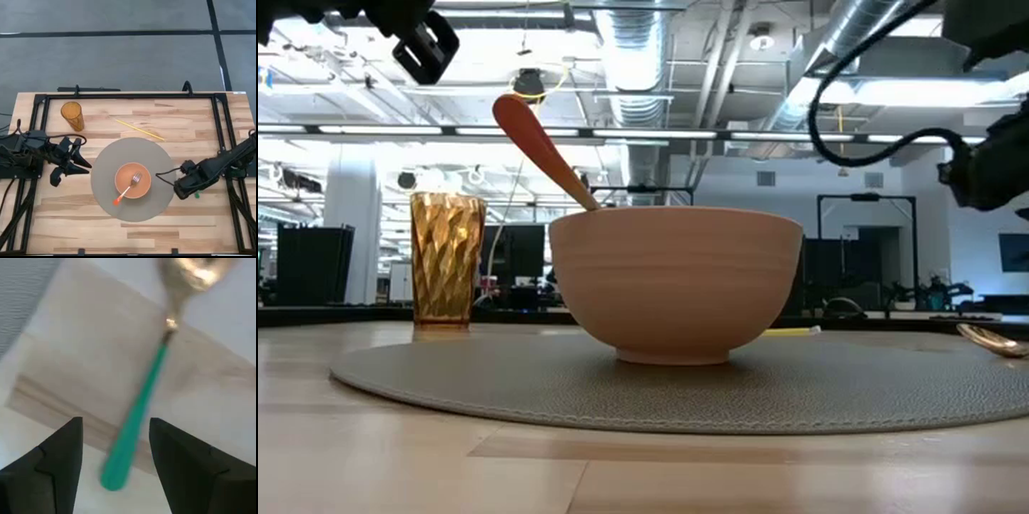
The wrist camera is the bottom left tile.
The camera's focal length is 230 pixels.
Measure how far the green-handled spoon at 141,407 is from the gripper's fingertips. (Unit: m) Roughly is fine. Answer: Approximately 0.02 m.
